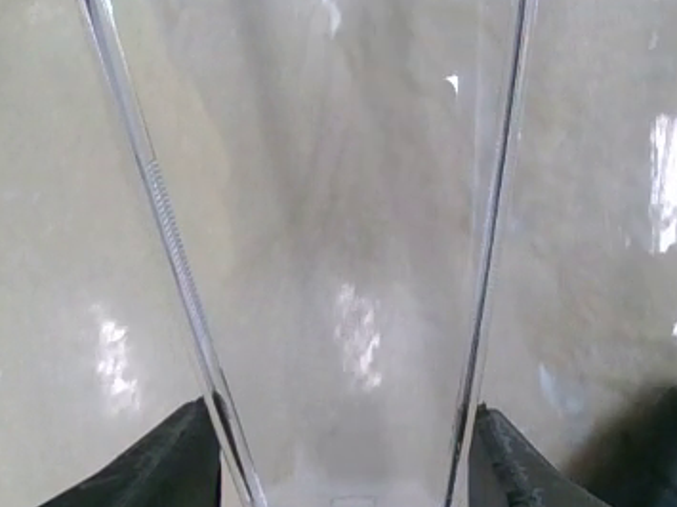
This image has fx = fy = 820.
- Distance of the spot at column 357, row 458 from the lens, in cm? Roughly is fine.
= 24
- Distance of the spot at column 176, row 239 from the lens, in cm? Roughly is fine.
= 22
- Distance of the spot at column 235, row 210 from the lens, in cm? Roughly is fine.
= 21
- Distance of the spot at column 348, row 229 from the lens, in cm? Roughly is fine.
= 21
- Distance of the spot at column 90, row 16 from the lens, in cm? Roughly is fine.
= 21
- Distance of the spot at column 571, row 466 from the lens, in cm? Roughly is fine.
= 23
